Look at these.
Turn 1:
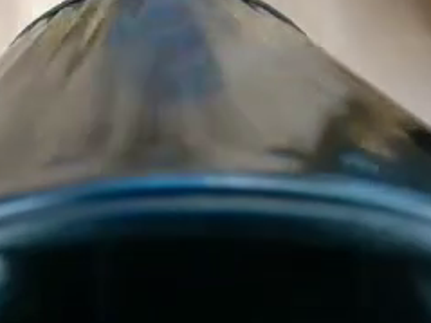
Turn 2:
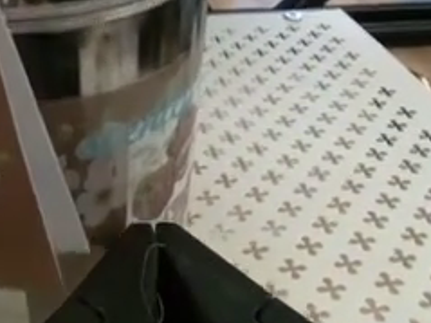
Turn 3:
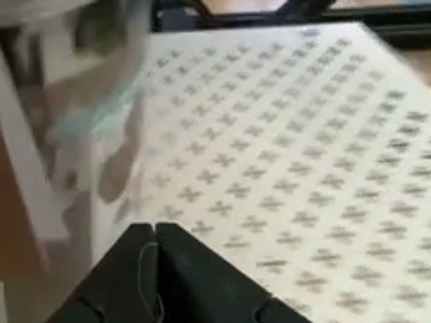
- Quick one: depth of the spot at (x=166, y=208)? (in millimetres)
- about 186 millimeters
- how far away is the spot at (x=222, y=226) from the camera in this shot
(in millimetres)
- about 183 millimeters
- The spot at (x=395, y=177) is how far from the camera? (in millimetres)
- about 212 millimeters
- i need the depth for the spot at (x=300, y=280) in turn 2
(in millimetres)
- about 170 millimeters
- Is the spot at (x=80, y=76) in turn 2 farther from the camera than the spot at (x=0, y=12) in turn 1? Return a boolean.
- false
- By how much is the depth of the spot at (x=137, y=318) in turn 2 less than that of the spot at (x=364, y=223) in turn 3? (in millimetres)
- 124 millimeters
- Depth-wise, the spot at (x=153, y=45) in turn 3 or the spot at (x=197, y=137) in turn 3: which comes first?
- the spot at (x=197, y=137) in turn 3
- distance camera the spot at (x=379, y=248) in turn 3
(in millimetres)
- about 184 millimeters
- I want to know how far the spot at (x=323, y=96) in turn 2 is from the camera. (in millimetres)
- about 250 millimeters
